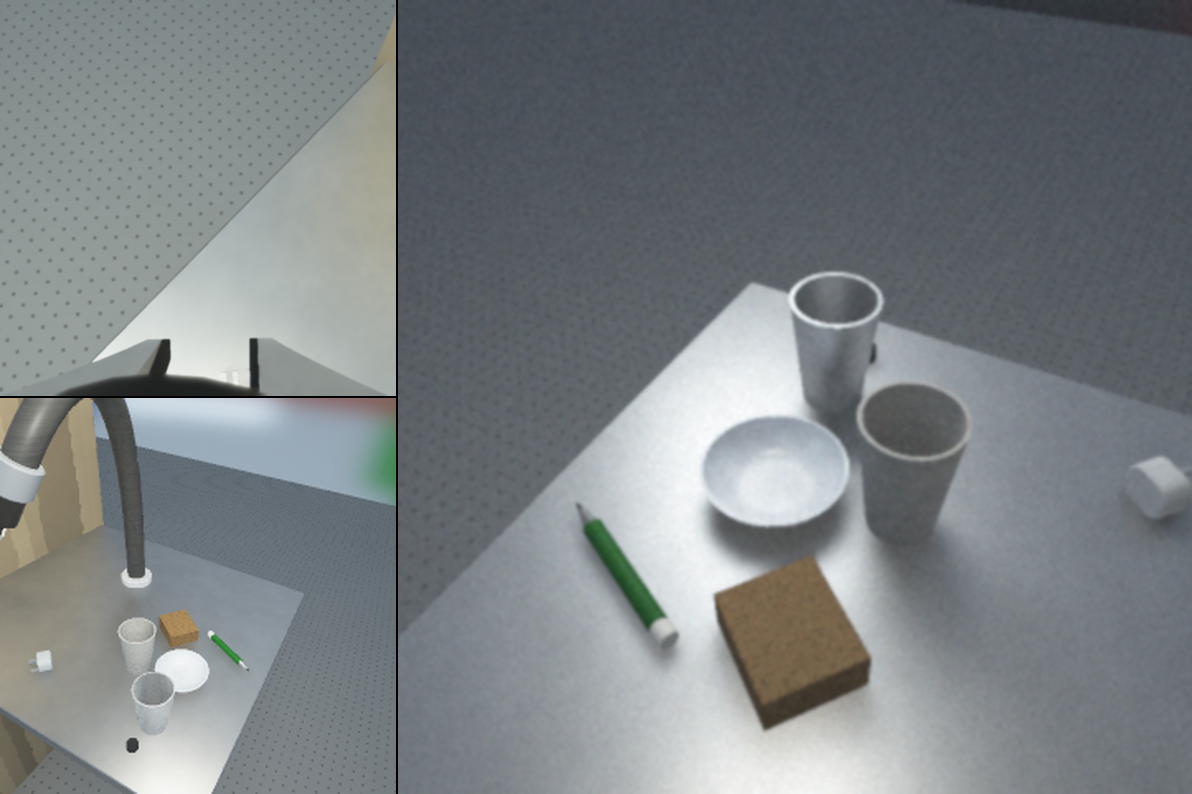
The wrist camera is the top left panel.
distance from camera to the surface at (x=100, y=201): 1.5 meters
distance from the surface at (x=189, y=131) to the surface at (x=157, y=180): 0.2 meters
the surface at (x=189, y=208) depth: 1.4 meters
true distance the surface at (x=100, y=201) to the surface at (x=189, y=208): 0.3 meters
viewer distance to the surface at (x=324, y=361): 0.4 meters
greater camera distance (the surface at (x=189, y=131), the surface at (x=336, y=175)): The surface at (x=189, y=131)
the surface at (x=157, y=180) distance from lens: 1.5 meters
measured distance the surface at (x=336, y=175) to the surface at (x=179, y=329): 0.2 meters
